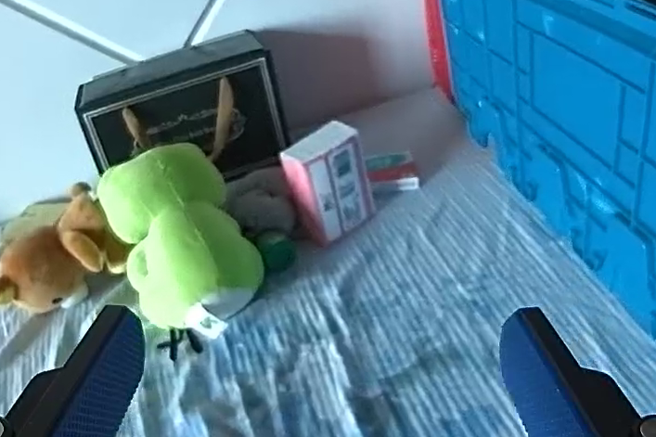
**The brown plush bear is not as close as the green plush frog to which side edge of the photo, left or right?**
Right

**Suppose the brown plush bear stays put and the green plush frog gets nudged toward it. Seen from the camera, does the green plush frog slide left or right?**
Left

